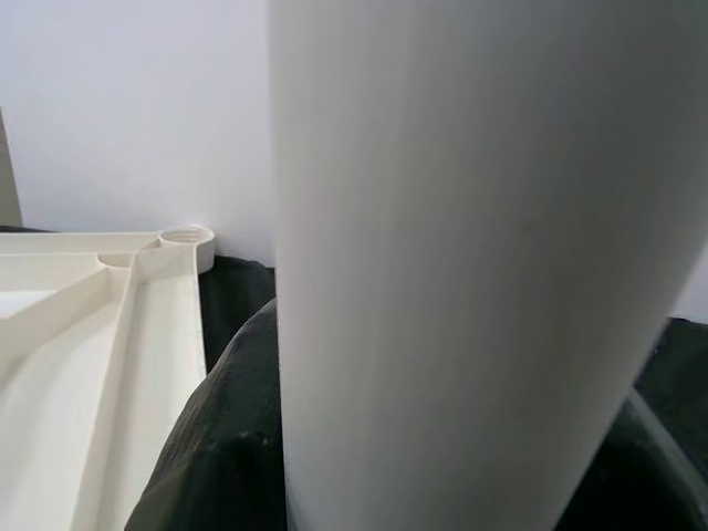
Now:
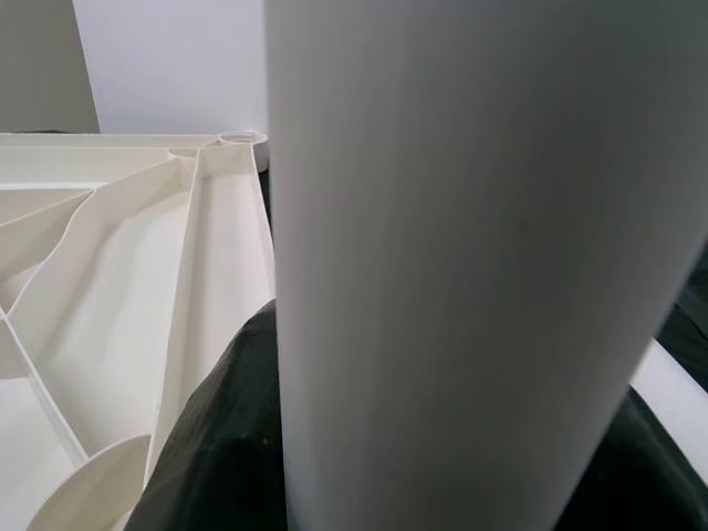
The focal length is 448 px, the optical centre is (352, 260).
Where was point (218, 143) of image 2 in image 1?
[157, 244]
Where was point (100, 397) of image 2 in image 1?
out of view
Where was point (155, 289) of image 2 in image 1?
[55, 481]
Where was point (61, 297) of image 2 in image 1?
out of view
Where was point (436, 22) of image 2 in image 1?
out of view
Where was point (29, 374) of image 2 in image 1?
out of view
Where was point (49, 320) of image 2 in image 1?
out of view
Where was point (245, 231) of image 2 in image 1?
[179, 374]
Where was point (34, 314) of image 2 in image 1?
out of view
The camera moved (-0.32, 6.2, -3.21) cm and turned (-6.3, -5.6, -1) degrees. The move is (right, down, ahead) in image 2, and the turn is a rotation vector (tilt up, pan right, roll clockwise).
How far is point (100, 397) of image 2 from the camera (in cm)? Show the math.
Match in image 1: out of view, so can't triangulate
Depth: about 18.8 cm
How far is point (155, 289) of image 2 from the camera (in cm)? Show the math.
Match in image 1: (55, 481)
Lens distortion: small
Corrected for the turn = (55, 481) rotated by (6.3, 5.6, 1) degrees = (123, 408)
Disparity in y = 408 - 289 = 119 px
Pixels from centre = 408 - 260 = 148 px
Depth = (focal length * move down - pixels from centre * move ahead) / disparity = (448 * 6.2 - 148 * (-3.21)) / 119 = (2777.6 - (-475.08)) / 119 = 3252.68 / 119 = 27.3 cm
